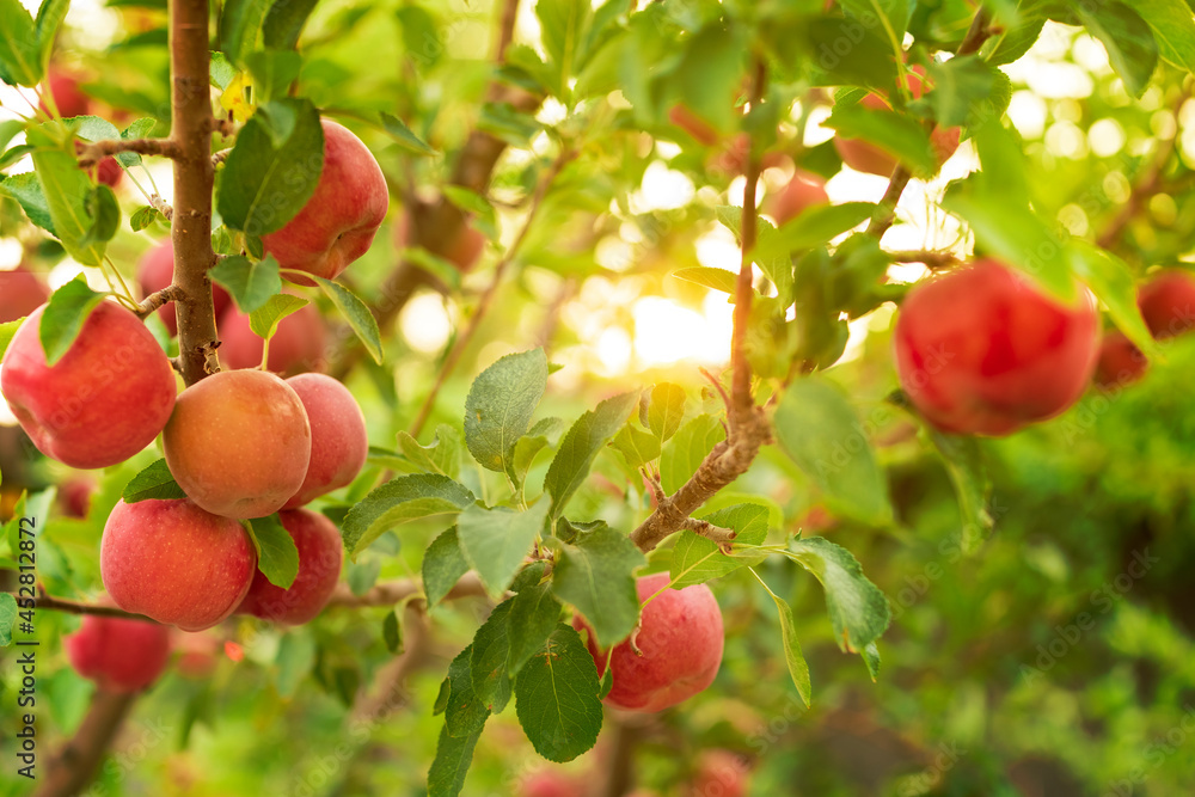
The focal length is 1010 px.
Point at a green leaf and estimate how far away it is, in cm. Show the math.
Position in the image: (832, 449)
Endpoints: (791, 385), (882, 525)
Span in the image = sqrt((882 - 791)^2 + (525 - 385)^2) = 167 px
Actual span: about 6.0 cm
Distance = focal length * actual span / span in the image = 1010 * 6.0 / 167 = 36.3 cm
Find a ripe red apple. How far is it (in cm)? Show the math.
Position in the image: (992, 350)
Endpoints: (894, 345), (1097, 353)
Span in the image = sqrt((1097 - 894)^2 + (353 - 345)^2) = 203 px
Actual span: about 7.7 cm
Distance = focal length * actual span / span in the image = 1010 * 7.7 / 203 = 38.3 cm
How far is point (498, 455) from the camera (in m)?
0.527
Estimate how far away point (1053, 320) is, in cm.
37.6
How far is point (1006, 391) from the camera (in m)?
0.382
